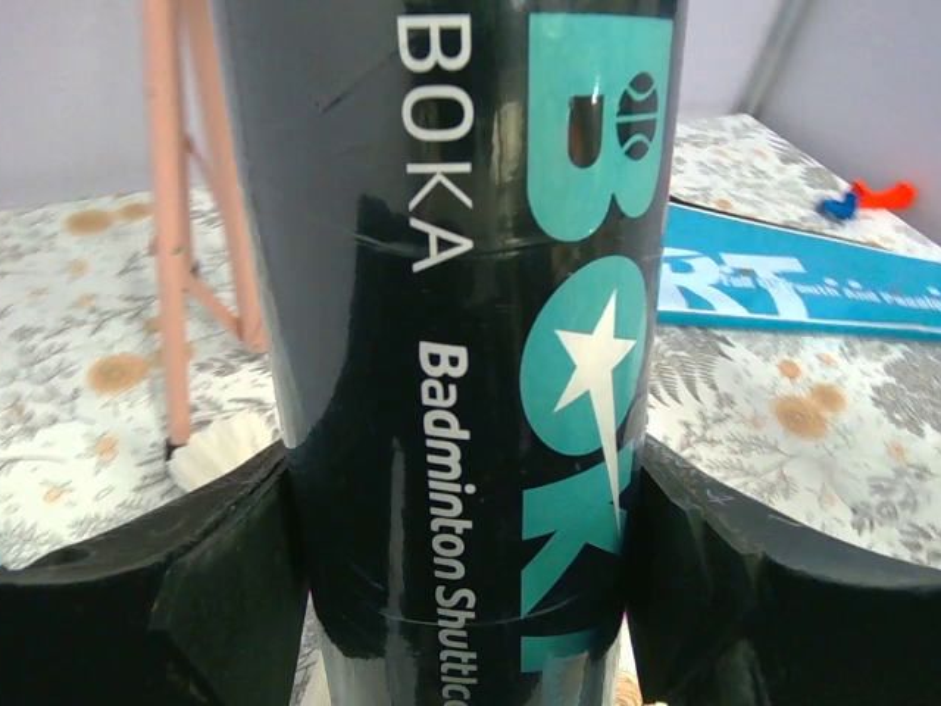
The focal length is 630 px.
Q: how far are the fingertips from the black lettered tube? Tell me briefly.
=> Around 94 millimetres, I'd say.
